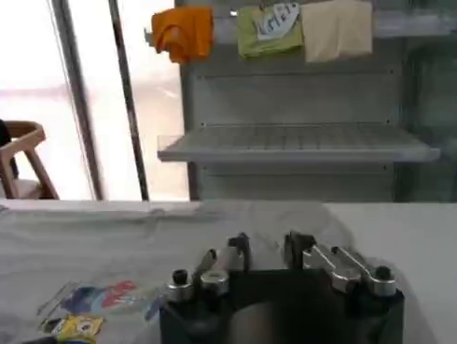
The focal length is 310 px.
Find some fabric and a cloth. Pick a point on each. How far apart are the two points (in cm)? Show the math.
Fabric: pixel (253, 48), depth ≈ 88.8 cm
Cloth: pixel (338, 20), depth ≈ 85.7 cm
Offset in the image plane ≈ 24.7 cm
Depth offset = 88.8 - 85.7 = 3.1 cm
Distance = √(offset in the image plane² + depth offset²) = √(24.7² + 3.1²) = 24.9 cm
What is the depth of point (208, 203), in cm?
48.5
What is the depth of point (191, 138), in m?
1.182
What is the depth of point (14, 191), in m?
1.273
